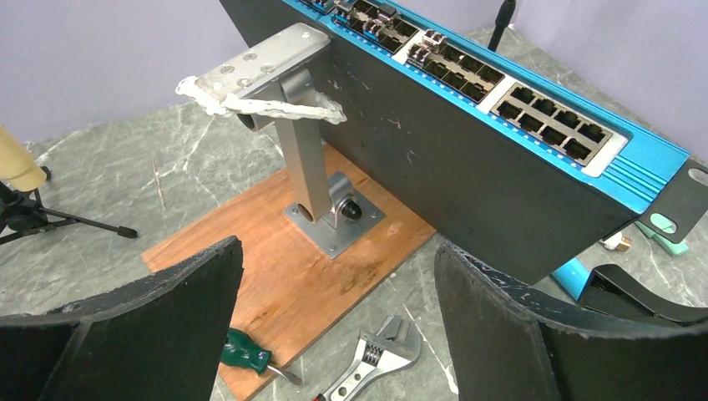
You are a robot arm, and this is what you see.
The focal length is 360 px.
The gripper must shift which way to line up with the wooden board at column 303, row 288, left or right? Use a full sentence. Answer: To bring the tool in line with the wooden board at column 303, row 288, nudge it left.
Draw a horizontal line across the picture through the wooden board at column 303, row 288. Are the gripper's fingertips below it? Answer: No.
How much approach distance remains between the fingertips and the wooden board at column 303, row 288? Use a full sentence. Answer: Along the tool axis, the wooden board at column 303, row 288 sits beyond the tool tip by 109 mm.
